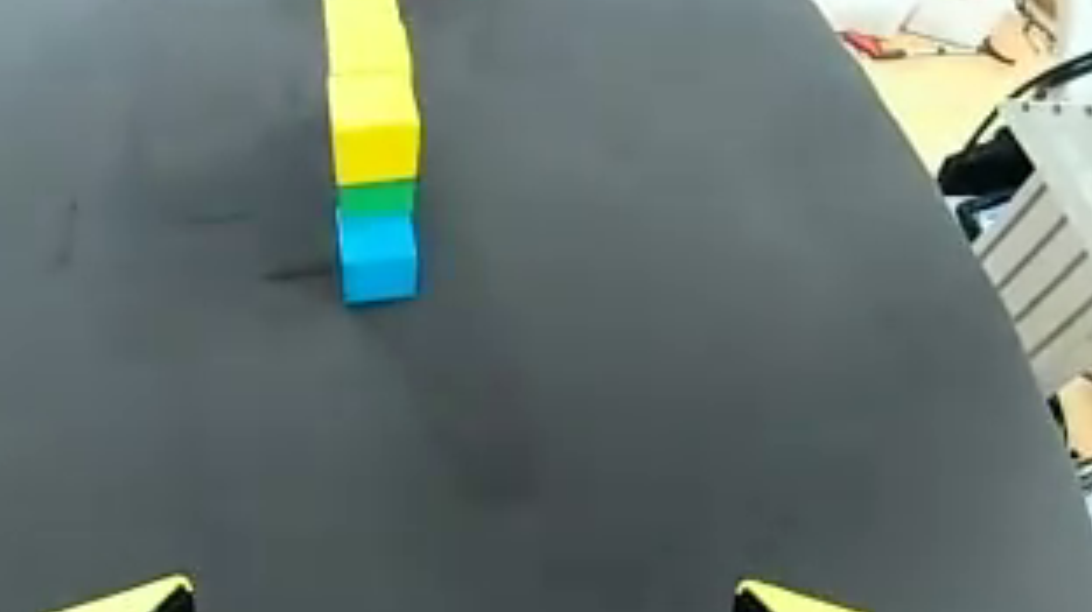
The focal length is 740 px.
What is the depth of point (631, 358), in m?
0.31
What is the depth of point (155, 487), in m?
0.27
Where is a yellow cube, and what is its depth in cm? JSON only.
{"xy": [369, 106], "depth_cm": 25.6}
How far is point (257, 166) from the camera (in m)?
0.36
